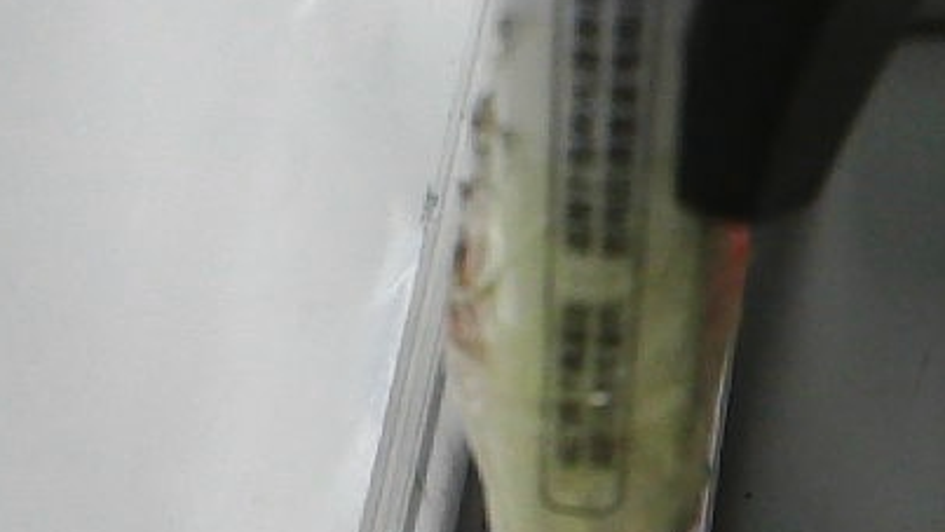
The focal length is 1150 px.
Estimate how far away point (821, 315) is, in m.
1.125
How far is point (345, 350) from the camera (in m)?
0.250
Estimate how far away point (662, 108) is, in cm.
6.7
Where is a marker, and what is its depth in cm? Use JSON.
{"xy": [599, 294], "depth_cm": 7.3}
